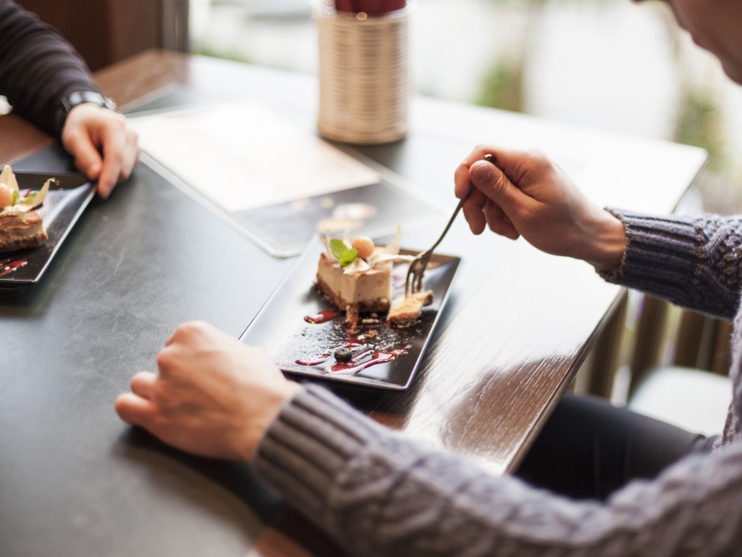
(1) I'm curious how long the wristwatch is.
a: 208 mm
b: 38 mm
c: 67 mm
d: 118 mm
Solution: c
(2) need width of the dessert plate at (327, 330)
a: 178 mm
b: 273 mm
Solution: a
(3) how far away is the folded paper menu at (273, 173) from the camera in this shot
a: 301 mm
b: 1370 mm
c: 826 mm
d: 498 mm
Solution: b
